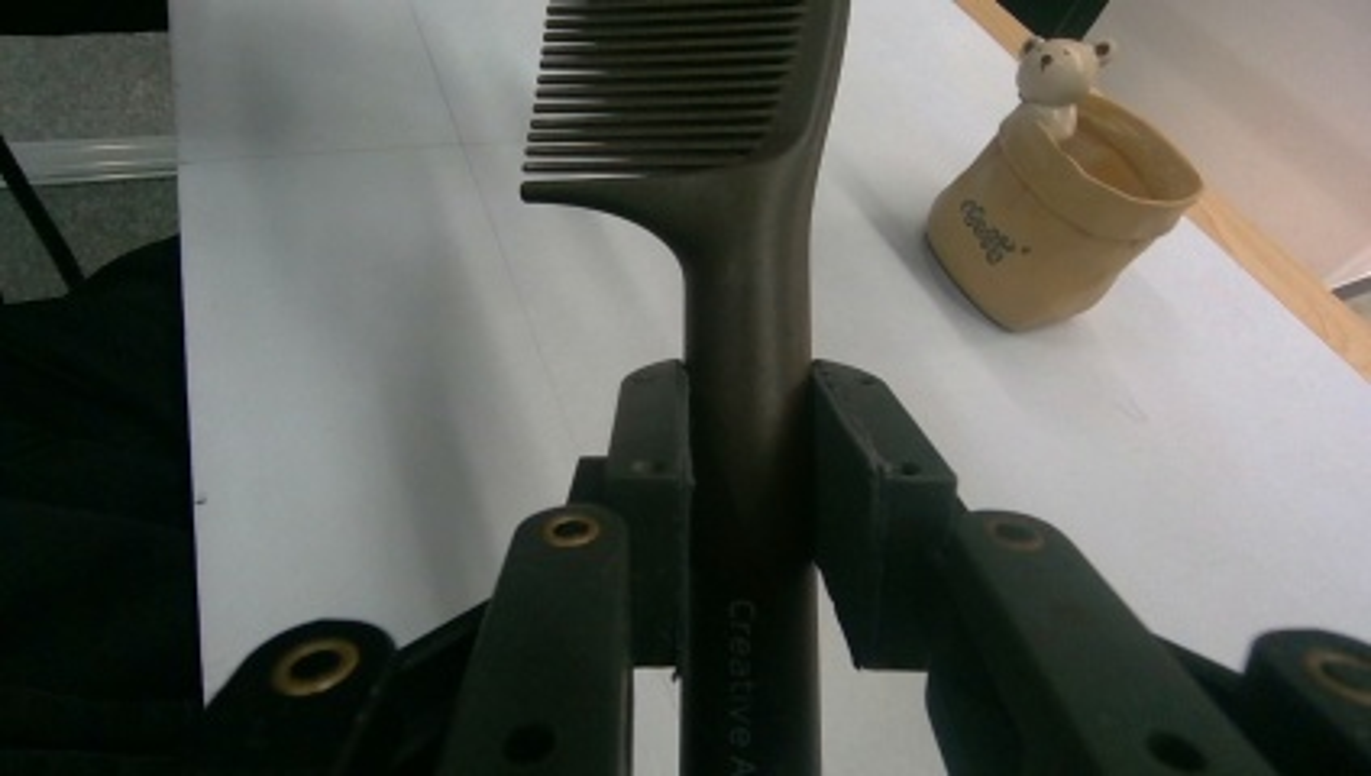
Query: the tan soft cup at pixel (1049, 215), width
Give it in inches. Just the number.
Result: 3.9
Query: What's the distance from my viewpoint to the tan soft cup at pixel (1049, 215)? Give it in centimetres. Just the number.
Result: 27.4
